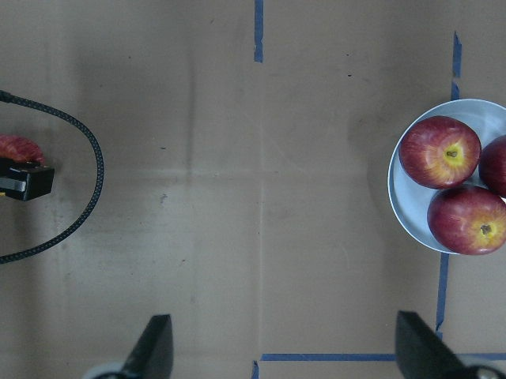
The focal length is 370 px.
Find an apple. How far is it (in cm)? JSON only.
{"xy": [439, 150], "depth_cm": 37.5}
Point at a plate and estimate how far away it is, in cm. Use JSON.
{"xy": [484, 116], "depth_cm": 43.2}
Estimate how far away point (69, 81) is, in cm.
43.3
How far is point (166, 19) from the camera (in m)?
0.426
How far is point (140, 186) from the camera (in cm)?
44.7
